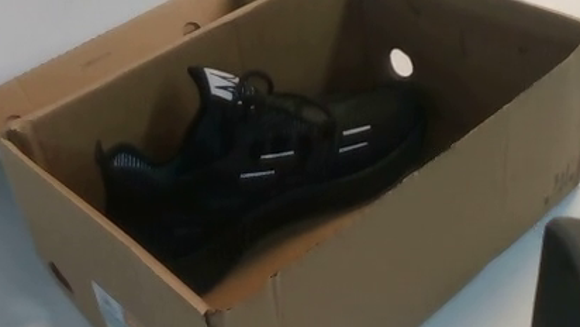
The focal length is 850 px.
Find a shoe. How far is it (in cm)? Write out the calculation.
Pixel: (268, 159)
Endpoints: (214, 70), (297, 219)
Apparent size = sqrt((297 - 214)^2 + (219 - 70)^2) = 171 px
Physical size ≈ 12.0 cm
Depth = focal length * physical size / apparent size = 850 * 12.0 / 171 = 59.6 cm
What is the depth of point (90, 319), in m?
0.540
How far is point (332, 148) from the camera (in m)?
0.587
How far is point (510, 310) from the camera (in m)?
0.516
